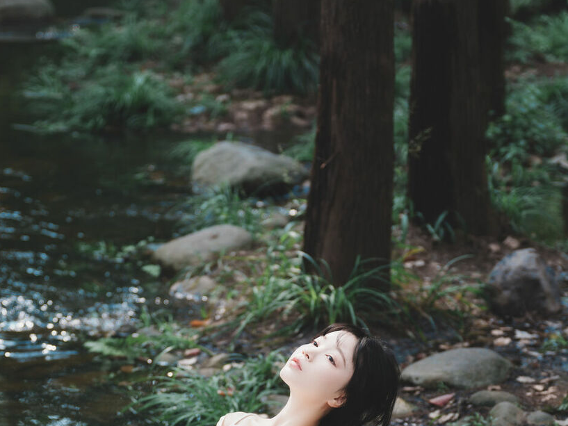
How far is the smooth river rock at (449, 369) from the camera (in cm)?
634.8
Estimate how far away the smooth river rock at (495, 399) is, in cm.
622.0
